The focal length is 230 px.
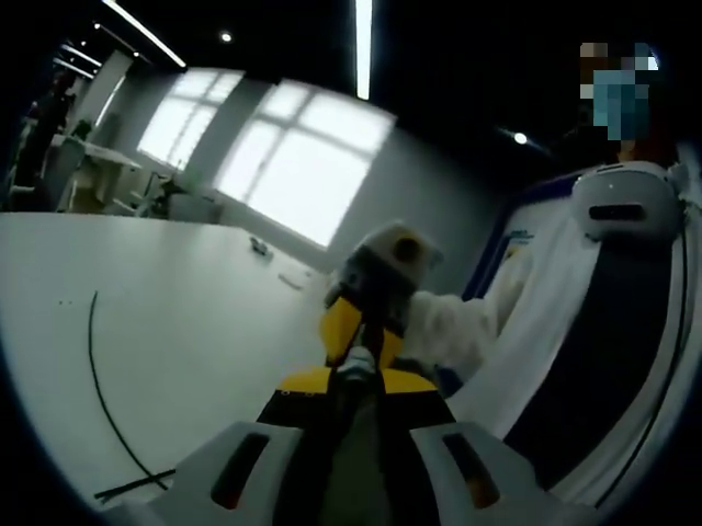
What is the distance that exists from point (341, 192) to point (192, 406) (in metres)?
2.322

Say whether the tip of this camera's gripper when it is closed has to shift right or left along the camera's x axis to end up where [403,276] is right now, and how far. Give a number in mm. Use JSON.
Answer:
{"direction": "right", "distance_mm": 47}

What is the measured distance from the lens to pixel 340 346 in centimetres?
13.5

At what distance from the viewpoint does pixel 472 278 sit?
7.313 ft

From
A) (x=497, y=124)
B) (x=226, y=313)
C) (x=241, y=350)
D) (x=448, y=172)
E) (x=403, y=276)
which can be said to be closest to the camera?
(x=403, y=276)

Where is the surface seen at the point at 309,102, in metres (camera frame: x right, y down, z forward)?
(-0.524, -1.929, 2.232)

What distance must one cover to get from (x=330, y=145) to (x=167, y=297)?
2.294 meters

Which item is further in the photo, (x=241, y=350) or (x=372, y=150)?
(x=372, y=150)

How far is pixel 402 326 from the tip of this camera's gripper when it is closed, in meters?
0.084

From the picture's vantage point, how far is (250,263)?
1.259 meters

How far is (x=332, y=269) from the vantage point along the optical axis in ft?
8.016

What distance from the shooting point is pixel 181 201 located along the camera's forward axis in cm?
117.5

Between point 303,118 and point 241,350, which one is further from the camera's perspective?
point 303,118

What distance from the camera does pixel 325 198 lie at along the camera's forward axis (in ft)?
7.814

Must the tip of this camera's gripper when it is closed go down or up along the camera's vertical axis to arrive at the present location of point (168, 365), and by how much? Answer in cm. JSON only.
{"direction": "down", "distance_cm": 14.8}

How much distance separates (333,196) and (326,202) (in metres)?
0.100

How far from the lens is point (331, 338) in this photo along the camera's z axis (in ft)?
0.478

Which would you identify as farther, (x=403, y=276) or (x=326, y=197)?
(x=326, y=197)

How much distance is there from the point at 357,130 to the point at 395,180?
2.364 feet

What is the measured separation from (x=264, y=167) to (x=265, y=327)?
221.8 cm

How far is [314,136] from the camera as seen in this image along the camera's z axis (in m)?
2.291

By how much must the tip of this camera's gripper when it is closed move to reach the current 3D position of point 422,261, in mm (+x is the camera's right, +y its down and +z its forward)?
(67, -62, 117)

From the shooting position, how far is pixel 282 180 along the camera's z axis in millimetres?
2369

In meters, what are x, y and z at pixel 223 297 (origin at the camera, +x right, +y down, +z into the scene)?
(-0.468, 0.117, 0.733)

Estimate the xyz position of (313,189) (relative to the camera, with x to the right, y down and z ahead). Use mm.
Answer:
(-438, -814, 2373)

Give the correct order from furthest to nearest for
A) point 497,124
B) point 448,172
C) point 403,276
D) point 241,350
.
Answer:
point 448,172 > point 497,124 > point 241,350 > point 403,276

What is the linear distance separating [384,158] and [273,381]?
2322 millimetres
